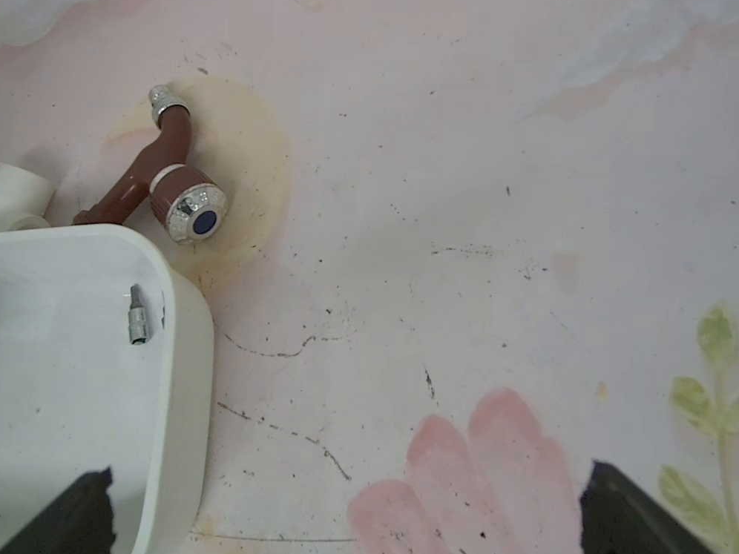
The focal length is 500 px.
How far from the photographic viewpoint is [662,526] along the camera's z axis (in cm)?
8.4

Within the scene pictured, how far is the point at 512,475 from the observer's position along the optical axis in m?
0.246

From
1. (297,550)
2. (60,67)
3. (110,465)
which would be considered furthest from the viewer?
(60,67)

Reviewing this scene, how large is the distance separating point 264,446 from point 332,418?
0.126ft

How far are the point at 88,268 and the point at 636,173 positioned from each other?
30.6 cm

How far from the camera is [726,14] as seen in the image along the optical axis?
0.271 metres

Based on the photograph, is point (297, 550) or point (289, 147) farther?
point (289, 147)

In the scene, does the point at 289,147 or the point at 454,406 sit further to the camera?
the point at 289,147

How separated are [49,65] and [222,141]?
17.7cm

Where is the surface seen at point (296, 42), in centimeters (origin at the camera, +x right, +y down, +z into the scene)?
(-5.1, -14.9, 32.2)

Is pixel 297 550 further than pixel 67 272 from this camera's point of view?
No

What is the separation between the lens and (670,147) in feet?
0.862

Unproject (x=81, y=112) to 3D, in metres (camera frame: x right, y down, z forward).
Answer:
(-0.213, -0.113, 0.344)

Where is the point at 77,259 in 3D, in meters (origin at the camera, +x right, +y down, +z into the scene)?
(-0.162, -0.010, 0.267)

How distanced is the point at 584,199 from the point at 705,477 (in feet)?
0.409

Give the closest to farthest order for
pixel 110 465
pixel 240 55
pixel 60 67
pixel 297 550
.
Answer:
1. pixel 297 550
2. pixel 110 465
3. pixel 240 55
4. pixel 60 67

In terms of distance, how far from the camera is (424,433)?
0.840ft

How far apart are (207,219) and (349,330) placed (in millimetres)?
100

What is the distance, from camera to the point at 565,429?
0.245 m

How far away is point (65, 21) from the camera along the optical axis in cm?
36.8

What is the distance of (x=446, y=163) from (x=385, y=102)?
5.4 centimetres

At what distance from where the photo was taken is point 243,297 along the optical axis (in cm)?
28.9

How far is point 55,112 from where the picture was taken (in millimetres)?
348
